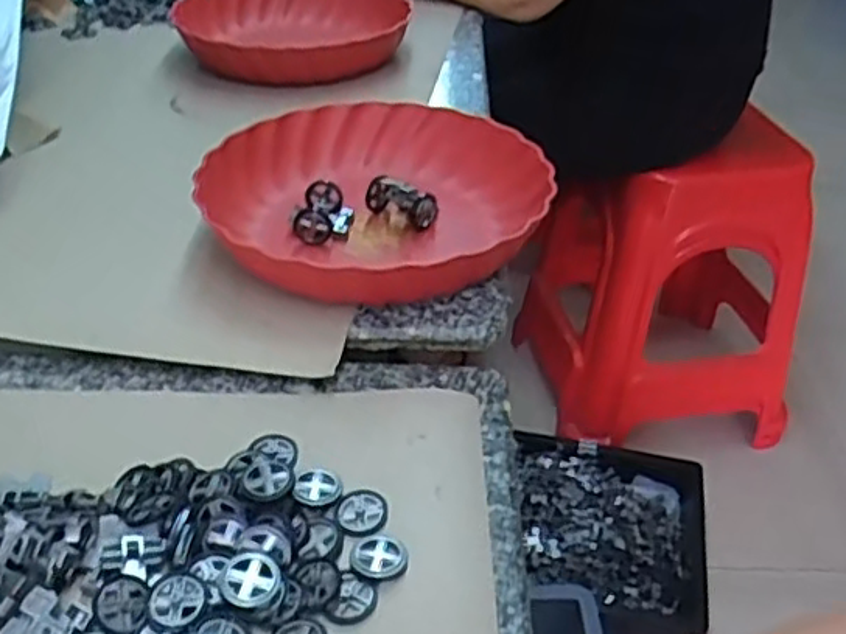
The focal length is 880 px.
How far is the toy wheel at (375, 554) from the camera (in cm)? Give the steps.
Edge pixels: (350, 557), (408, 557)
Real size ≈ 2.8 cm
Size in the image = 408 - 350 = 58 px
Distance = focal length × real size / size in the image = 880 × 2.8 / 58 = 42.5 cm
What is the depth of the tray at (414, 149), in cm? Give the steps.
Edge pixels: (193, 193), (555, 193)
Real size ≈ 26.1 cm
Size in the image = 555 - 193 = 362 px
Distance = focal length × real size / size in the image = 880 × 26.1 / 362 = 63.4 cm
